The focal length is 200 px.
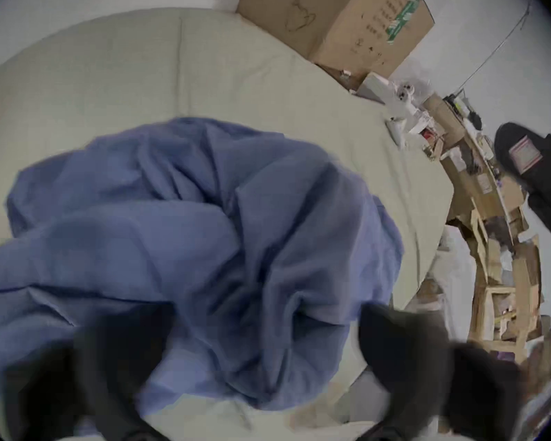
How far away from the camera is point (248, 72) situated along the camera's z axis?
0.28 meters

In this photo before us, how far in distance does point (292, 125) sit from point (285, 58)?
31.1 centimetres

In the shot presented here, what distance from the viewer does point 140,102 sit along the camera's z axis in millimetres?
173

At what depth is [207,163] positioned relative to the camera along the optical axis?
13.9cm

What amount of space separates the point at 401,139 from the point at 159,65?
1.871 feet

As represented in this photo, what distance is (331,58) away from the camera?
482 mm

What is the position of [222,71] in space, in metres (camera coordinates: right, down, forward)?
(-0.083, -0.247, 0.257)

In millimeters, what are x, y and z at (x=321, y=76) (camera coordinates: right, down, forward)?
(129, -378, 423)

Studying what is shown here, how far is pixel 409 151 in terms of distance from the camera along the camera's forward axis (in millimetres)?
467

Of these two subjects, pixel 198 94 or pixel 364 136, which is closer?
pixel 198 94

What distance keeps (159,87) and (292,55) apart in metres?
0.42

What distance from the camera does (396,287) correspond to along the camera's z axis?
0.746 ft

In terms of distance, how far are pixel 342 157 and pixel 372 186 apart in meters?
0.07

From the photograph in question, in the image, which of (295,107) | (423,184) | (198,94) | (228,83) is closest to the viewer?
(198,94)

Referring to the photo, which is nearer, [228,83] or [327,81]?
[228,83]

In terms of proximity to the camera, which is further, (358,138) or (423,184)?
(423,184)

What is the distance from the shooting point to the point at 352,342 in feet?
0.56

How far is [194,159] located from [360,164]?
25.9cm

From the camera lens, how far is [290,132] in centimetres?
25.1

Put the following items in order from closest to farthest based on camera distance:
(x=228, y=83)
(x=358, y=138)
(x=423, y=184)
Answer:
(x=228, y=83) → (x=358, y=138) → (x=423, y=184)

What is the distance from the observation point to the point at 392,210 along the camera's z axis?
28.6 centimetres

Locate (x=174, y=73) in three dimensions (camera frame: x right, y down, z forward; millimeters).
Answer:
(-148, -222, 214)

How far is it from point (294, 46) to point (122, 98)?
580mm
